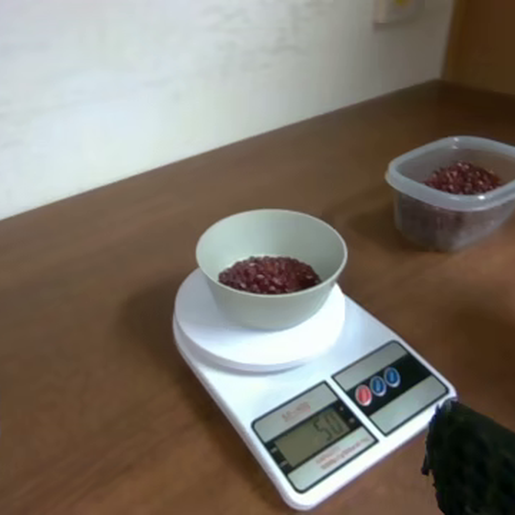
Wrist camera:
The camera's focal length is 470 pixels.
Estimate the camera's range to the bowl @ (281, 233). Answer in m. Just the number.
0.424
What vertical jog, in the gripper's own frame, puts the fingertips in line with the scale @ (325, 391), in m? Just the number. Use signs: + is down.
0.163
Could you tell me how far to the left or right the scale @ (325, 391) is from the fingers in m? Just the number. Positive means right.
0.077
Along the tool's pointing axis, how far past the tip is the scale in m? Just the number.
0.190
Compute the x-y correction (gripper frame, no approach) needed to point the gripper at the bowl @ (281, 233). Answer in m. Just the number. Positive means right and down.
[0.056, 0.094]
